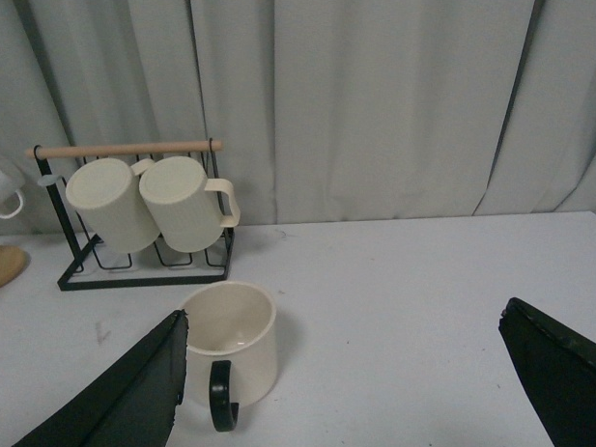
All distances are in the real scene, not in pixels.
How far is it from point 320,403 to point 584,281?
39.6 cm

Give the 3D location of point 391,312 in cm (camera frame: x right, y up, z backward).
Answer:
(11.2, -10.6, -45.9)

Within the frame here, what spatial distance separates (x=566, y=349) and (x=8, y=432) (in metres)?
0.441

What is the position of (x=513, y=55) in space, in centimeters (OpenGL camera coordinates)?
(27.5, 21.4, -48.7)

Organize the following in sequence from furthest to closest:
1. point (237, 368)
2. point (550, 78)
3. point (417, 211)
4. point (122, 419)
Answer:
1. point (417, 211)
2. point (550, 78)
3. point (237, 368)
4. point (122, 419)

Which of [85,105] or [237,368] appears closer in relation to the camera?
[237,368]

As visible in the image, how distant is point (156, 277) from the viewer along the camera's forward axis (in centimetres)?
51.5

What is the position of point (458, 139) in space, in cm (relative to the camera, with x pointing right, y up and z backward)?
(23.2, 12.1, -55.3)

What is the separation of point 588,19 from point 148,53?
53.5cm

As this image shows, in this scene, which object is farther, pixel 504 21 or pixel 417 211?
pixel 417 211

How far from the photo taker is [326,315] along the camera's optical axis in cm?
45.7

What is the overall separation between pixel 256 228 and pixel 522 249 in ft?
1.329

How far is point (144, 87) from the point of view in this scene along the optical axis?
50.0 cm

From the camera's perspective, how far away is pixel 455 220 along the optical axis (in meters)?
0.637

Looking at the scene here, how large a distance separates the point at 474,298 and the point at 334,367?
0.684ft

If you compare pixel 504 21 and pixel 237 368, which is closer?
pixel 237 368

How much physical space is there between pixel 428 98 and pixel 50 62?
1.613ft

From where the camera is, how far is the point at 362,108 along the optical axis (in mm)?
521

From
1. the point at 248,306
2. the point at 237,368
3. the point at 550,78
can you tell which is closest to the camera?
the point at 237,368

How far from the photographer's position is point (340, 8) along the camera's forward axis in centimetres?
45.3

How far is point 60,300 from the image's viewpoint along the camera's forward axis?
19.27 inches

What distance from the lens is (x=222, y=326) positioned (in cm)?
41.2

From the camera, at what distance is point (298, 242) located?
58.9 centimetres
